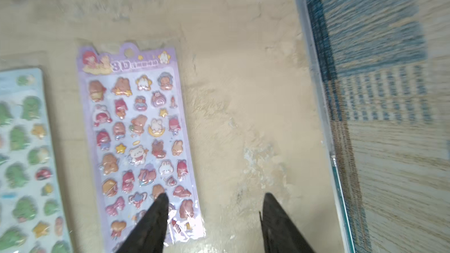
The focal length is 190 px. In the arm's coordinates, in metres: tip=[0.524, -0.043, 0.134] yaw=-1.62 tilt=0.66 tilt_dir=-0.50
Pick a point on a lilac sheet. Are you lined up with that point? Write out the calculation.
Lilac sheet: pixel (141, 144)
Spot straight below the gripper: (181, 163)
Error right in the image ≈ -0.042 m
Error up in the image ≈ 0.020 m
Image right, in the arm's axes = (cos(yaw), sin(yaw)) = (cos(-1.62), sin(-1.62)) = (-0.049, -0.999)
Image up, in the arm's axes = (-sin(yaw), cos(yaw)) = (0.999, -0.049)
Move = error right * image right + error up * image up = -0.042 * (-0.049, -0.999) + 0.020 * (0.999, -0.049) = (0.022, 0.041) m
Goal = tip + move = (0.524, -0.043) + (0.022, 0.041) = (0.546, -0.002) m
Distance to move = sqrt(0.022^2 + 0.041^2) = 0.047 m
Lined up (within 0.02 m)? 0.047 >= 0.02, so no
